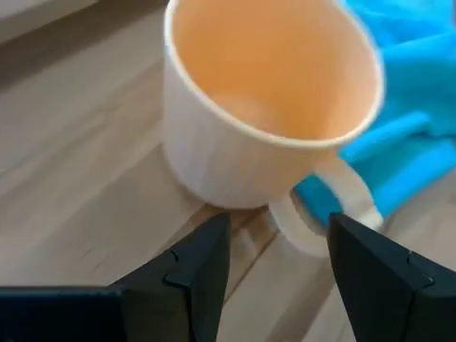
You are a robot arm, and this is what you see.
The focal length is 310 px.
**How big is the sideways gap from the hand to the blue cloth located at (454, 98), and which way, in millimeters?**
About 147 mm right, I think.

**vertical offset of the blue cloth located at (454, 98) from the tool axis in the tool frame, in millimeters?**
You'd move 29 mm up.

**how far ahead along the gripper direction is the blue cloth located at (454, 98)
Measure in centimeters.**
15.4 cm along the approach axis.

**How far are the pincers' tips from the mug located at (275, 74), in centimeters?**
roughly 8.8 cm

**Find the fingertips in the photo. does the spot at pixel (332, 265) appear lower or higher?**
In the photo, the spot at pixel (332, 265) appears lower than the fingertips.

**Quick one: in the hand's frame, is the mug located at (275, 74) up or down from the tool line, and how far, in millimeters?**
Shift 49 mm up.

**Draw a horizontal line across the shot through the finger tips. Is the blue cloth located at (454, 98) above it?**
Yes.

